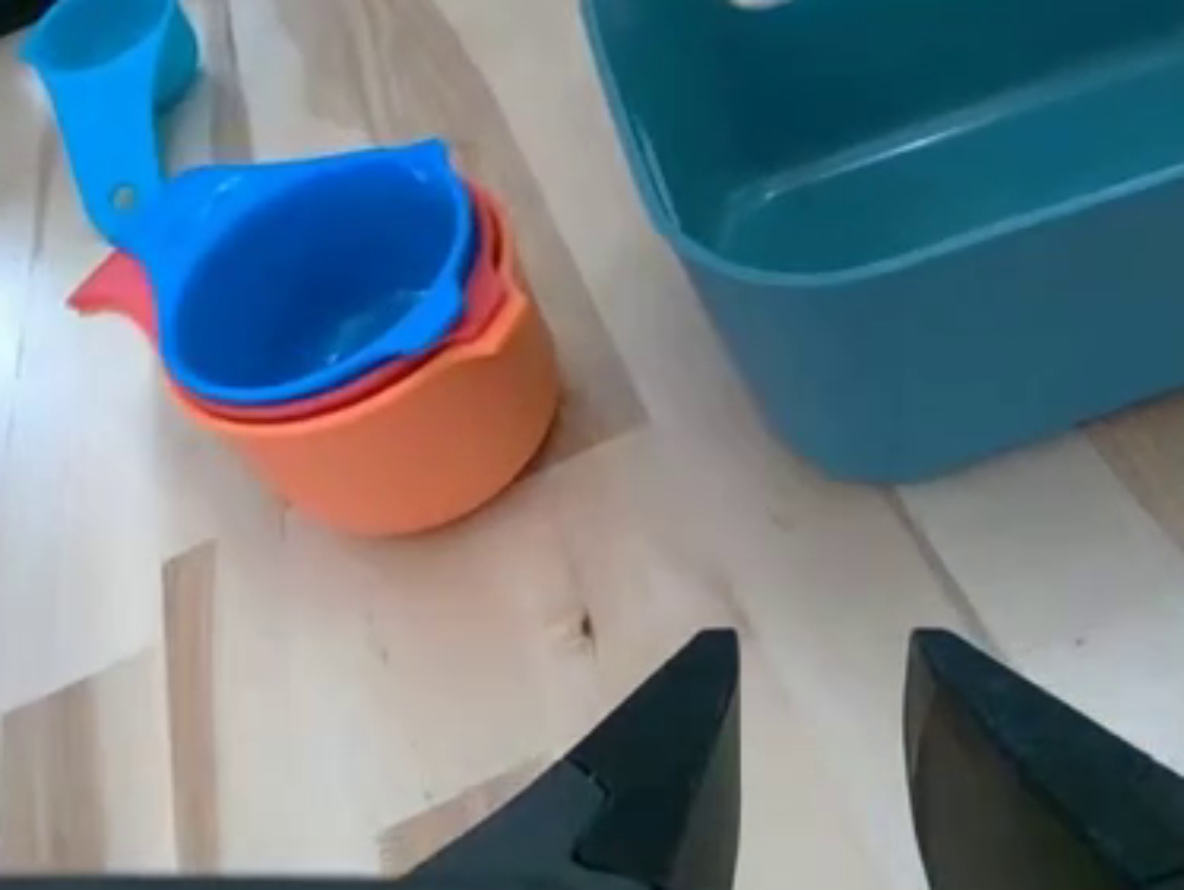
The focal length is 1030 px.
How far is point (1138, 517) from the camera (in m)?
0.220
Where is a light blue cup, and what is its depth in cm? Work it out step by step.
Position in the image: (115, 52)
Edge pixels: (61, 125), (193, 72)
Size in the image = sqrt((193 - 61)^2 + (125 - 72)^2) = 142 px
True size: about 5.6 cm
Depth = focal length * true size / size in the image = 1030 * 5.6 / 142 = 40.6 cm
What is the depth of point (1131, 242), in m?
0.173
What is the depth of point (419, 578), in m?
0.248
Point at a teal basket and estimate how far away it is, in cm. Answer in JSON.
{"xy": [1084, 159], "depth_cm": 27.9}
